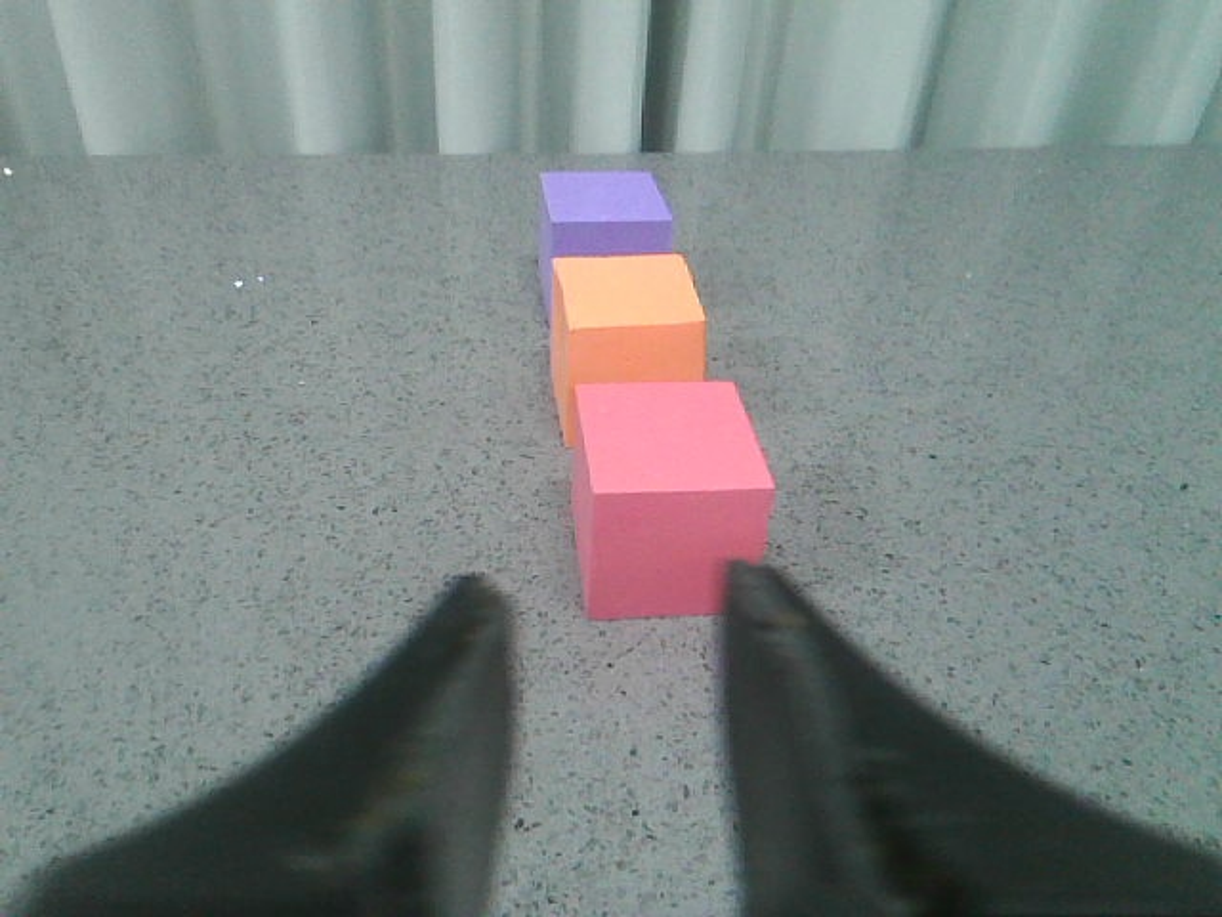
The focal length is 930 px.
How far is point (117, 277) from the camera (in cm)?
50.3
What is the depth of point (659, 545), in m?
0.311
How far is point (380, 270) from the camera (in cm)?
52.6
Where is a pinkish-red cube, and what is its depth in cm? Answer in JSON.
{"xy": [673, 478], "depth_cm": 30.2}
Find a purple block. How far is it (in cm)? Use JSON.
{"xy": [596, 211], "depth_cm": 46.3}
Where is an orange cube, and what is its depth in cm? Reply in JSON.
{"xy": [625, 310], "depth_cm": 38.3}
